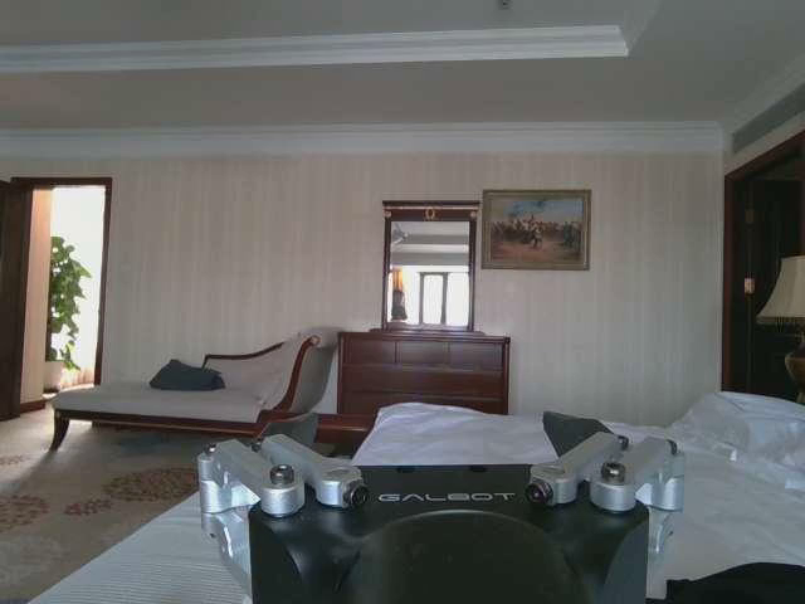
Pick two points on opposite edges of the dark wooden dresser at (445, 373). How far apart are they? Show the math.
Real size ≈ 108.6 cm
Opposite edges: (338, 373), (507, 373)
Size in pixels = 507 - 338 = 169 px
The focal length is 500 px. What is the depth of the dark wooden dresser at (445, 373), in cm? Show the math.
Depth = focal length · real size / size in pixels = 500 · 108.6 / 169 = 321.3 cm
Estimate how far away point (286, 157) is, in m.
3.794
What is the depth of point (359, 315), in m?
3.683
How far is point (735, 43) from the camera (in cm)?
255.0
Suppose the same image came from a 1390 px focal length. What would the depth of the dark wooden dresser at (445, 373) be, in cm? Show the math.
Depth = focal length · real size / size in pixels = 1390 · 108.6 / 169 = 893.2 cm
